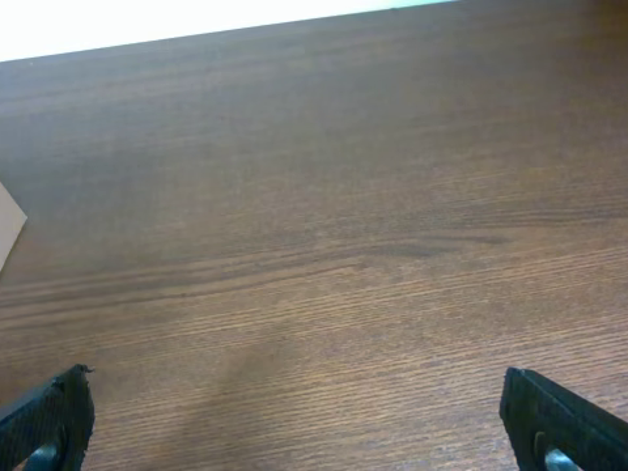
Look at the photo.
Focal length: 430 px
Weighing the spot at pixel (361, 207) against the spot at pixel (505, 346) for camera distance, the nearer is the spot at pixel (505, 346).
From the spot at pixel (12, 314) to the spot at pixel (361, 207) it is 24.5 centimeters.
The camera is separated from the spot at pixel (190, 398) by 22.3 centimeters.
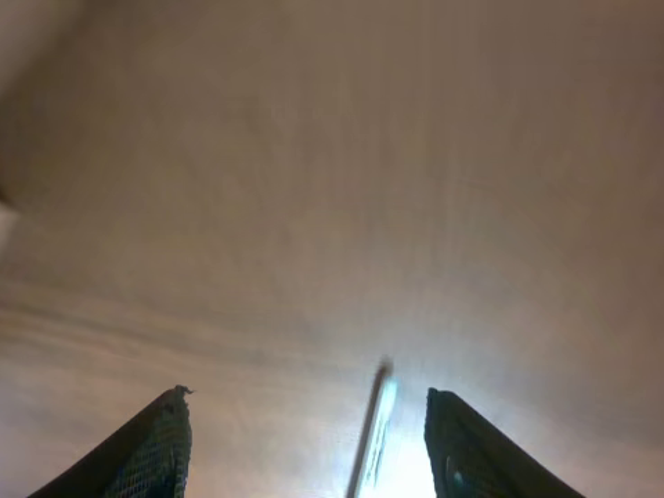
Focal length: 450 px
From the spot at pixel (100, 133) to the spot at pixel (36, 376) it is 15.7 centimeters.
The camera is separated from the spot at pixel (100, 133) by 26.3 centimeters.
